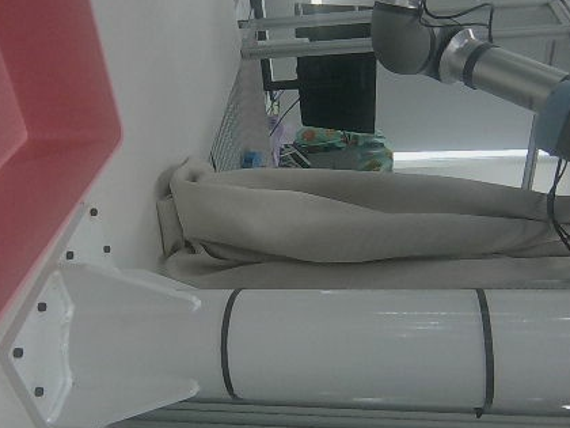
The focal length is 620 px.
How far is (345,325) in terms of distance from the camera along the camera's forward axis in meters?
0.642

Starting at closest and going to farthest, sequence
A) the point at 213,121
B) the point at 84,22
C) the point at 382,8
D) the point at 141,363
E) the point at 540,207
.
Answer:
the point at 84,22 < the point at 141,363 < the point at 540,207 < the point at 382,8 < the point at 213,121

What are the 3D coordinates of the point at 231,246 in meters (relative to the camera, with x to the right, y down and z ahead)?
(-0.090, 0.055, 1.048)

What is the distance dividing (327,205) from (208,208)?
19.6cm

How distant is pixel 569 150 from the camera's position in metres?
0.966

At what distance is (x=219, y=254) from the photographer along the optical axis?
3.459ft

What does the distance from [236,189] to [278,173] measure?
0.113 m

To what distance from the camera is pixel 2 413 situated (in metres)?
0.575

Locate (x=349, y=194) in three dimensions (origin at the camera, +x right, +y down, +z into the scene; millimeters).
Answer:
(110, -32, 1076)

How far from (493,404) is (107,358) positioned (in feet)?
1.307

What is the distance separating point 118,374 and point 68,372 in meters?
0.057

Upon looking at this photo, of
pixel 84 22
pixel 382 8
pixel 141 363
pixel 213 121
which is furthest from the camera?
pixel 213 121

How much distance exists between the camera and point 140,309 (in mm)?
674

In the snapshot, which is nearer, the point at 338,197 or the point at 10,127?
the point at 10,127

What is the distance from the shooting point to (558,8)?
72.58 inches

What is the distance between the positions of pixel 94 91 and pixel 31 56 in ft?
0.212

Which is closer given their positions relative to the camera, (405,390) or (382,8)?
(405,390)

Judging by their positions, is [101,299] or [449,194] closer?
[101,299]

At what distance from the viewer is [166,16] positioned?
1.097 meters

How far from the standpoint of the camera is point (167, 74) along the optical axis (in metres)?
1.099

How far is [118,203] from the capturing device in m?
0.864

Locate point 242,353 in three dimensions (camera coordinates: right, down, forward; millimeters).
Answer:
(-44, 145, 645)

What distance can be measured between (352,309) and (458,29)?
0.792 meters
